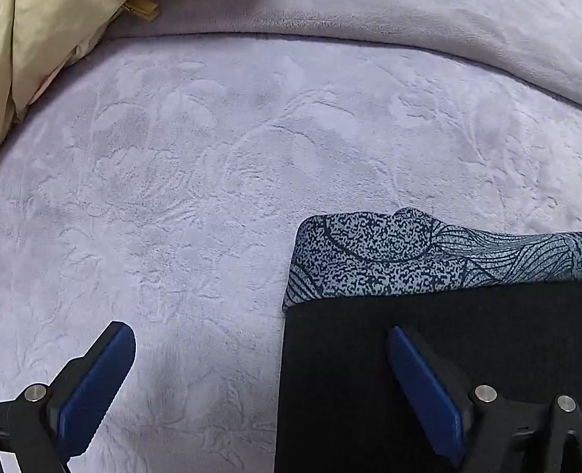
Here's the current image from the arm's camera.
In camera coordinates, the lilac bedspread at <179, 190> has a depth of 17 centimetres.
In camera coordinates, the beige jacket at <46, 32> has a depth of 14 centimetres.
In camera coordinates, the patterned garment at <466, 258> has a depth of 12 centimetres.
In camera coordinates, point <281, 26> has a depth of 20 centimetres.
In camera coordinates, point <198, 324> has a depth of 15 centimetres.
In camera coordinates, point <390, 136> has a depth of 18 centimetres.
